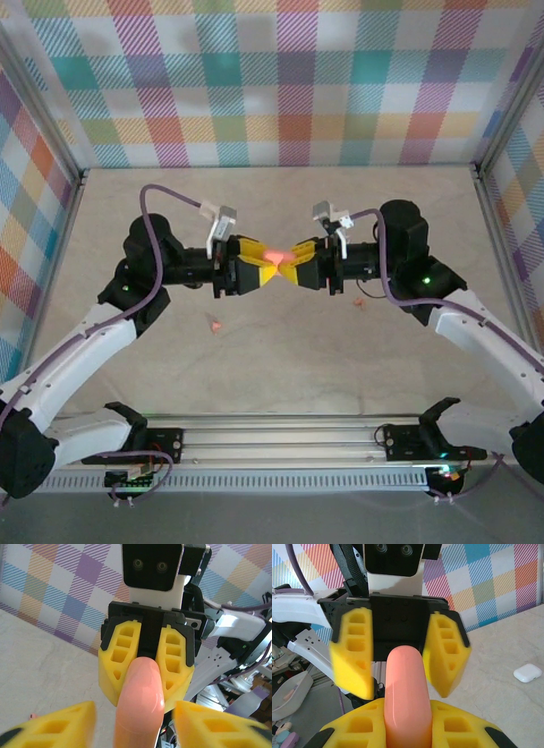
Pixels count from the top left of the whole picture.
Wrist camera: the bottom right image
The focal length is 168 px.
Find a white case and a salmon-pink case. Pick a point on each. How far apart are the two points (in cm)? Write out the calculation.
White case: at (527, 672), depth ≈ 43.4 cm
Salmon-pink case: at (404, 680), depth ≈ 7.5 cm
Gap in the image plane ≈ 32.5 cm
Depth gap = 43.4 - 7.5 = 35.9 cm
Straight-line distance = sqrt(gap in the image plane^2 + depth gap^2) = sqrt(32.5^2 + 35.9^2) = 48.4 cm
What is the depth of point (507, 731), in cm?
36.4
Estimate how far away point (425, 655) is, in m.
0.143
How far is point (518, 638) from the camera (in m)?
0.571
